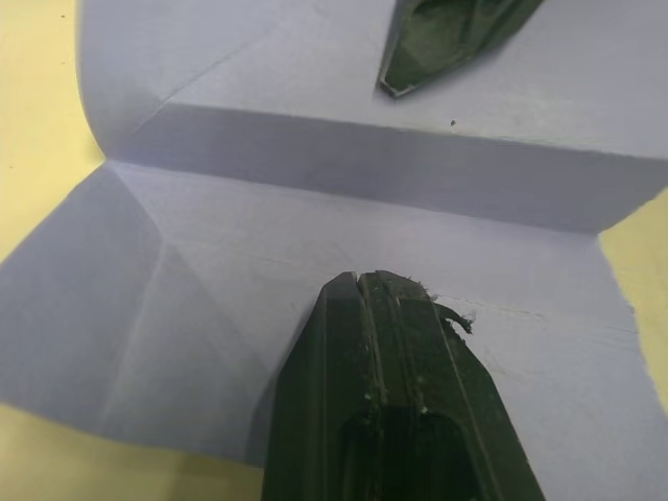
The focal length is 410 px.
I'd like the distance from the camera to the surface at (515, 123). 87 mm
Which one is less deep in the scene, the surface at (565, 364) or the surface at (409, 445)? the surface at (409, 445)
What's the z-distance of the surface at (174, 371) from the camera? 87 mm
